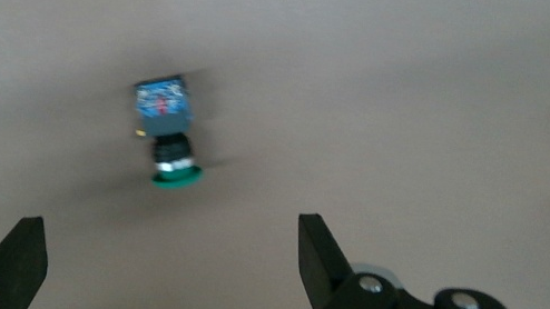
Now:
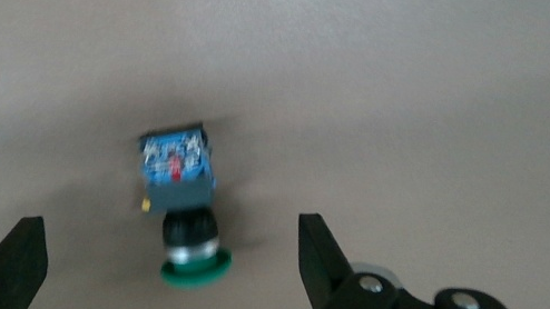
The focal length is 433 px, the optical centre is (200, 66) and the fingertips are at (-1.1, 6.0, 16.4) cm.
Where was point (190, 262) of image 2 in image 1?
[173, 171]
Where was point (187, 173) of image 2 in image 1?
[171, 110]
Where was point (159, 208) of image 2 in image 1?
[150, 133]
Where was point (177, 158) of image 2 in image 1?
[163, 100]
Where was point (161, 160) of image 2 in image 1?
[151, 101]
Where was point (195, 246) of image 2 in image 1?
[176, 159]
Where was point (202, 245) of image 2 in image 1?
[181, 158]
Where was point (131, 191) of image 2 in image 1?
[130, 121]
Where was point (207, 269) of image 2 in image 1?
[185, 176]
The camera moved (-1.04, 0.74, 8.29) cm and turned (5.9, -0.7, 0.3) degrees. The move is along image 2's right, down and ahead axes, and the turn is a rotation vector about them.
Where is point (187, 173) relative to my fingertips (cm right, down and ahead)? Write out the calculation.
Same point in image 1: (171, 110)
Lens distortion: small, but there's too little parallax to triangulate reliably
Depth by eye ≈ 21.4 cm
Right of the camera = (x - centre x) · depth / focal length = (187 - 200) · 21.4 / 433 = -0.6 cm
Down from the camera = (y - centre y) · depth / focal length = (173 - 66) · 21.4 / 433 = 5.3 cm
Offset = (right, down, depth) - fingertips = (-0.6, 5.3, 21.4) - (-1.1, 6.0, 16.4) = (0.5, -0.7, 5.0) cm
If I closed now, would that point be between the fingertips? no
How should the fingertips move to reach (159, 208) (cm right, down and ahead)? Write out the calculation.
Same point in image 1: (150, 133)
Lens distortion: small
Without the rotation = (150, 133) rotated by (-5.9, 0.7, -0.3) degrees = (155, 180)
Disparity in y = 180 - 208 = -28 px
Pixels from centre = 180 - 66 = 114 px
Depth = (focal length · move down - pixels from centre · move ahead) / disparity = (433 · 0.74 - 114 · 8.29) / (-28) = (320.42 - 945.06) / (-28) = -624.64 / (-28) = 22.3 cm
Right of the camera = (x - centre x) · depth / focal length = (159 - 200) · 22.3 / 433 = -2.1 cm
Down from the camera = (y - centre y) · depth / focal length = (208 - 66) · 22.3 / 433 = 7.3 cm
Offset = (right, down, depth) - fingertips = (-2.1, 7.3, 22.3) - (-1.1, 6.0, 16.4) = (-1.0, 1.3, 5.9) cm
If I closed now, would that point be between the fingertips? no
